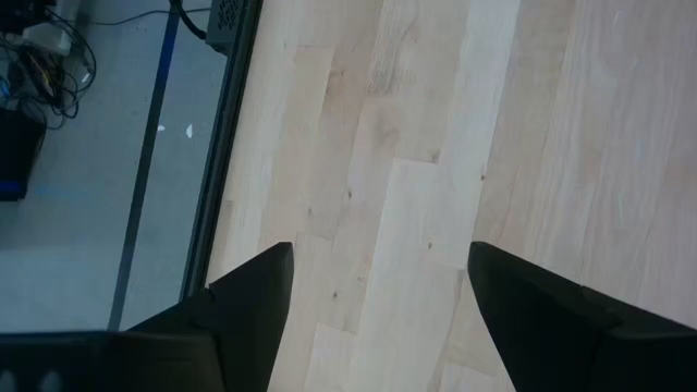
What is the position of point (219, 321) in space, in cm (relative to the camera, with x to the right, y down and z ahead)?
(-2.3, 2.1, 6.1)

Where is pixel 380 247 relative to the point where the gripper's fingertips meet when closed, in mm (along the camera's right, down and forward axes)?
(21, 32, 266)

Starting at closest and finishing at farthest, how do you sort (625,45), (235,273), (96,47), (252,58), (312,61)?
(235,273), (625,45), (312,61), (252,58), (96,47)

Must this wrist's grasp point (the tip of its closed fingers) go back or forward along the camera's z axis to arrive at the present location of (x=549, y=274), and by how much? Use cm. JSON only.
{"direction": "back", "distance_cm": 3.0}

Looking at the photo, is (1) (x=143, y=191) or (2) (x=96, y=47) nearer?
(1) (x=143, y=191)

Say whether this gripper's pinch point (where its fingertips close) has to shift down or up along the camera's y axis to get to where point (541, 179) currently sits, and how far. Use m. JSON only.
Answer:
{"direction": "up", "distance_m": 0.038}

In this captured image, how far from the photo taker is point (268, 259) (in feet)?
0.298

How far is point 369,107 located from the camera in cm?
39.0

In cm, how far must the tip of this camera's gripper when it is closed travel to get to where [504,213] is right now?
26.6

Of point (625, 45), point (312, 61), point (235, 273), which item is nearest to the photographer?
point (235, 273)

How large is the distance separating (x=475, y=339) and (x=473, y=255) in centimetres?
27.5

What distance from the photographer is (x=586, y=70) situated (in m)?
0.323

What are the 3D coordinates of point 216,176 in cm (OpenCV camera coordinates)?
(-16.7, -2.8, 43.5)

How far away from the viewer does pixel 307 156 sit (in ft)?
1.347

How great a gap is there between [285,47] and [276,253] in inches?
15.50

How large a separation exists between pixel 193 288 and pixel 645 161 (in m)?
0.493

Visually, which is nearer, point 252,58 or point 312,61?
point 312,61

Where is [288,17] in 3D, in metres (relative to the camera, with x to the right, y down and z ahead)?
(-0.078, -0.223, 0.431)

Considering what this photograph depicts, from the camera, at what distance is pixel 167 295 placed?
5.038 ft

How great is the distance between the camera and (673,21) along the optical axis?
30.3cm

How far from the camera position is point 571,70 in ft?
1.072

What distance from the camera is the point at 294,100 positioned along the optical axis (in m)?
0.421

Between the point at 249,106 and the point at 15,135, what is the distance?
2121mm

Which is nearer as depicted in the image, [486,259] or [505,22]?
[486,259]

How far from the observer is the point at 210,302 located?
6.7cm

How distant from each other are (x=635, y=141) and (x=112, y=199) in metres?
1.965

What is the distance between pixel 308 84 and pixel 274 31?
8.8 cm
